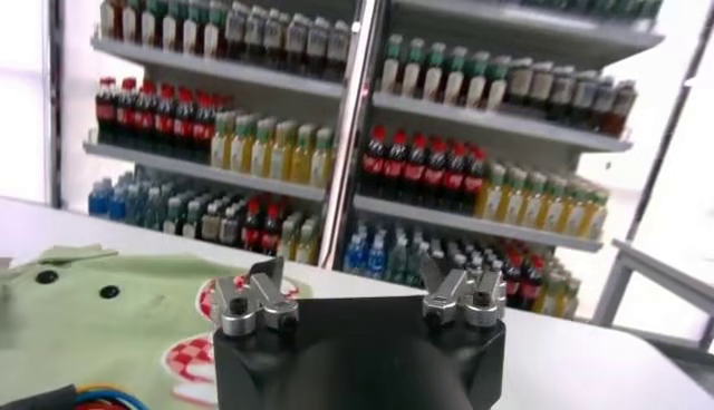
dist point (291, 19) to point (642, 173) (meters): 1.6
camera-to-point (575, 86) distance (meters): 1.2
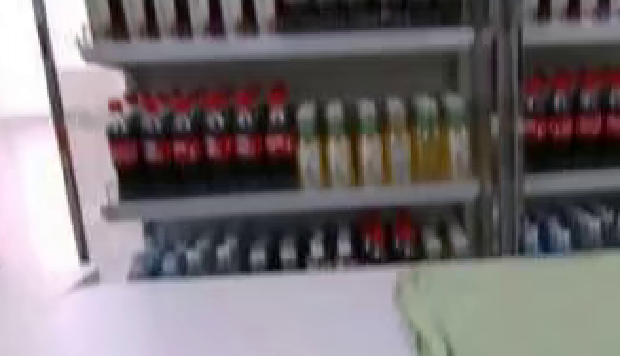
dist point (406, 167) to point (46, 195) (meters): 1.4
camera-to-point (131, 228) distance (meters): 2.0
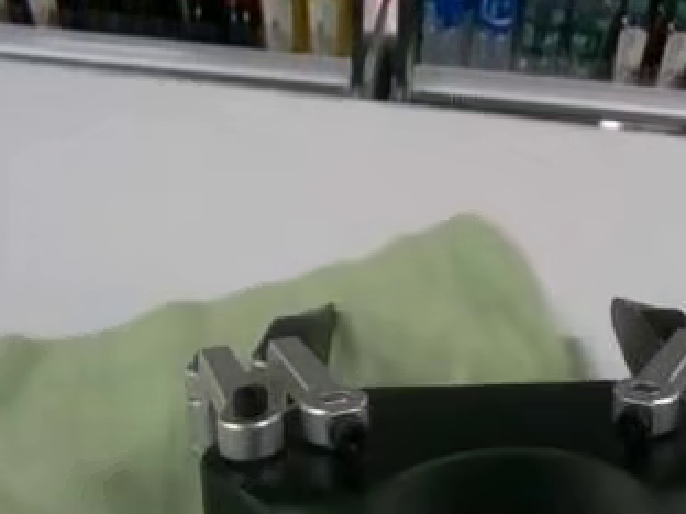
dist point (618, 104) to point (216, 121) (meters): 0.9
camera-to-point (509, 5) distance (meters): 1.1
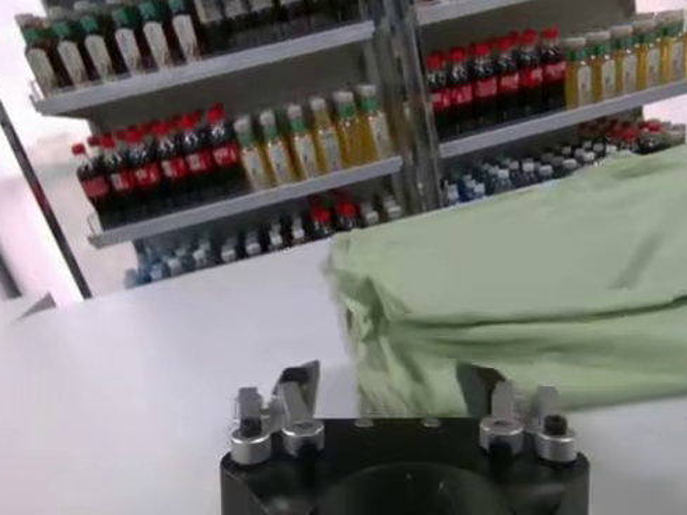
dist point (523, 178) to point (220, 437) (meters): 1.3
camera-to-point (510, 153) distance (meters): 1.6
